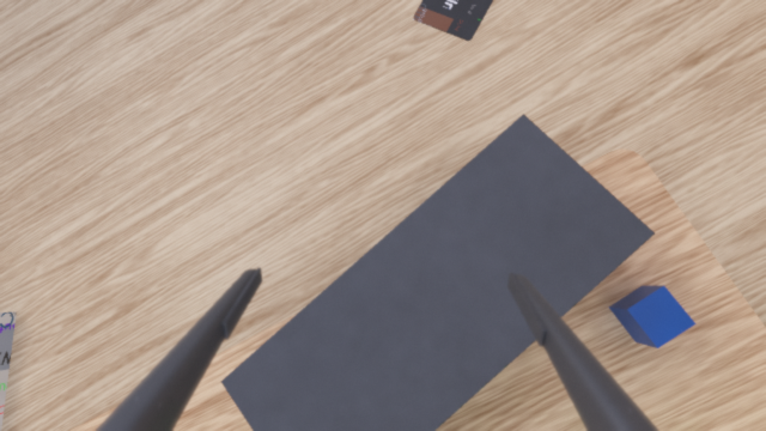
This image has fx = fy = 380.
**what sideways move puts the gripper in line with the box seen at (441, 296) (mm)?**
30 mm to the right

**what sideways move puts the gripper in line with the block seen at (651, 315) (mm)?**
160 mm to the right

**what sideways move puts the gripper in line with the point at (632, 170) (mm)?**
176 mm to the right

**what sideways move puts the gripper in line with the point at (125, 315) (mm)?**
213 mm to the left

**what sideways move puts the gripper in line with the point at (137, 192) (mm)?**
217 mm to the left

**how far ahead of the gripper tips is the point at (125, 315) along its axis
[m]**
0.167 m

